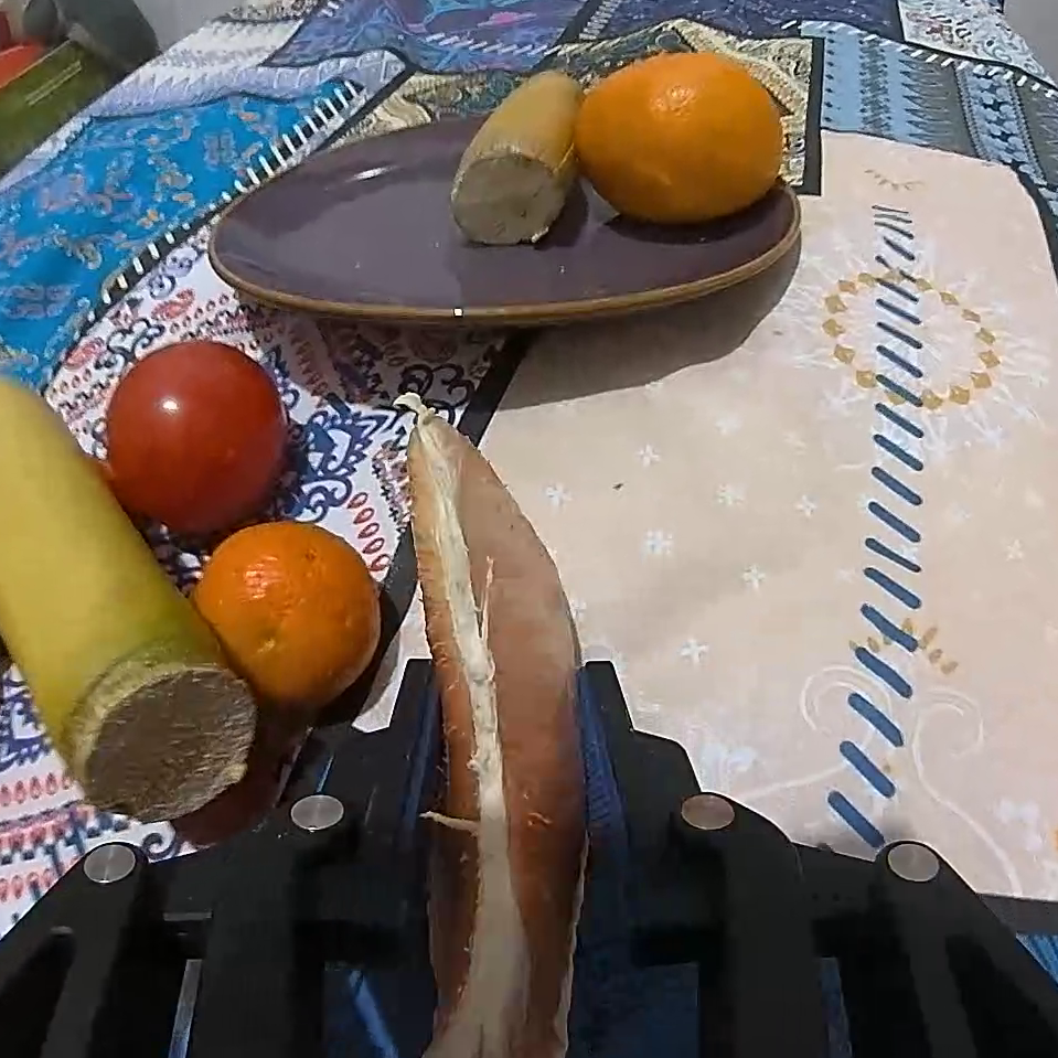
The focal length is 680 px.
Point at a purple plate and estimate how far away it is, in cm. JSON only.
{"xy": [356, 241], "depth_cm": 21.2}
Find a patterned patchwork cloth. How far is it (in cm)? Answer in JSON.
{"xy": [908, 472], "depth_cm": 14.1}
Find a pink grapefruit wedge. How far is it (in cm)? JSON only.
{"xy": [505, 671], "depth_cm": 10.1}
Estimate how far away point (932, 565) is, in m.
0.127
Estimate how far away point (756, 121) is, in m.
0.169
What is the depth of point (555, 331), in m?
0.177
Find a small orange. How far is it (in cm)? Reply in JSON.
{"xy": [289, 610], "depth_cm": 11.9}
